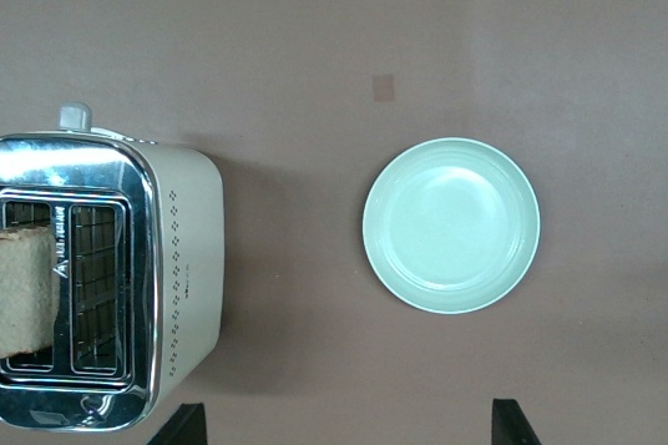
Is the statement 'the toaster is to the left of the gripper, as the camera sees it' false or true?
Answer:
true
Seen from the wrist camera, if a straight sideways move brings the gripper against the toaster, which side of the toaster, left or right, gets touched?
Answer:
right
